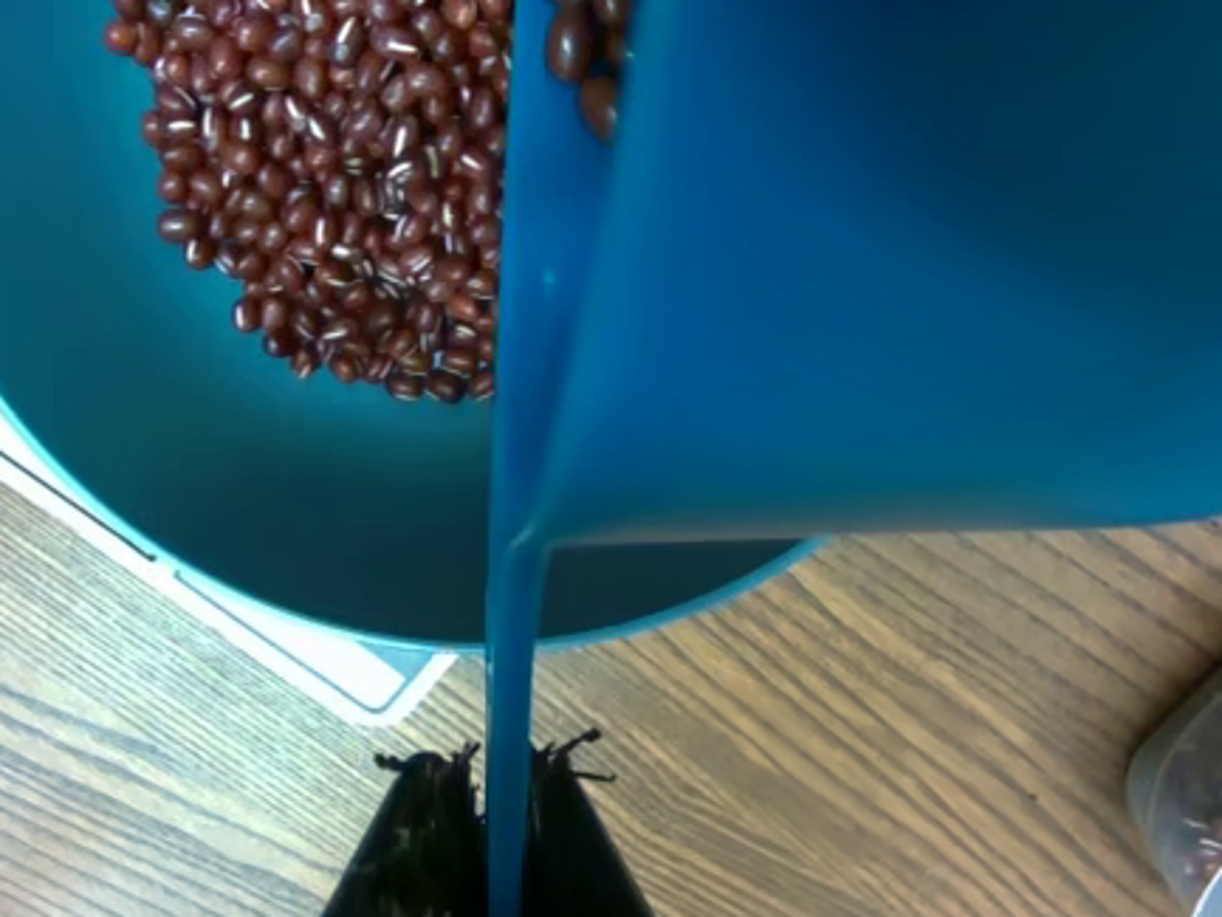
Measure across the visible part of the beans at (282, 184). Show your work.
Real size: about 6.7 cm
Edges: (159, 184), (500, 184)
Size in pixels = 500 - 159 = 341 px
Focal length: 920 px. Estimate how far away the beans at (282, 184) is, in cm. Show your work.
Distance from the camera = focal length * real size / size in pixels = 920 * 6.7 / 341 = 18.1 cm
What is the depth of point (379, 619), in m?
0.15
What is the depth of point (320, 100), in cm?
16.6
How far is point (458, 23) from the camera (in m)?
0.16
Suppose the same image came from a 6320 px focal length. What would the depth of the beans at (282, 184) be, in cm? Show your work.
Distance from the camera = focal length * real size / size in pixels = 6320 * 6.7 / 341 = 124.2 cm
